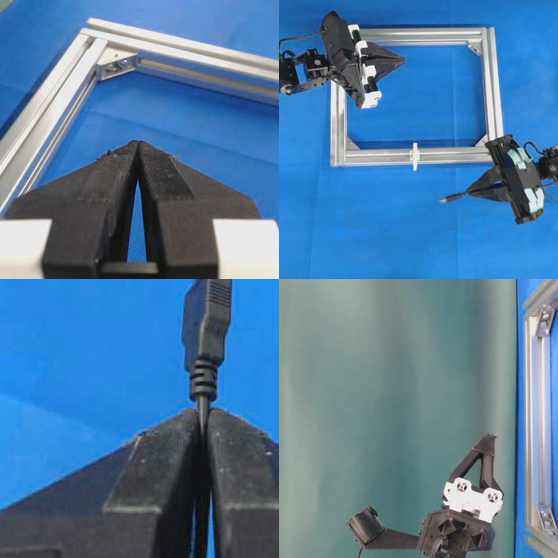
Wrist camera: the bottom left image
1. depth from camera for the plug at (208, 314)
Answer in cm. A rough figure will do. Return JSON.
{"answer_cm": 14}
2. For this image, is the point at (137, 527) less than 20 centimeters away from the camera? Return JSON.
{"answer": true}
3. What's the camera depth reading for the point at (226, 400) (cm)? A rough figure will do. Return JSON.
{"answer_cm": 26}
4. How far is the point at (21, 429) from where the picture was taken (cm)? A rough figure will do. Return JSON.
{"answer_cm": 26}
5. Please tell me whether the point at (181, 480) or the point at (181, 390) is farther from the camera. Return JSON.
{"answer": "point at (181, 390)"}
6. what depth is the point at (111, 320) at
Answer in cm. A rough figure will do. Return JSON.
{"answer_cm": 27}
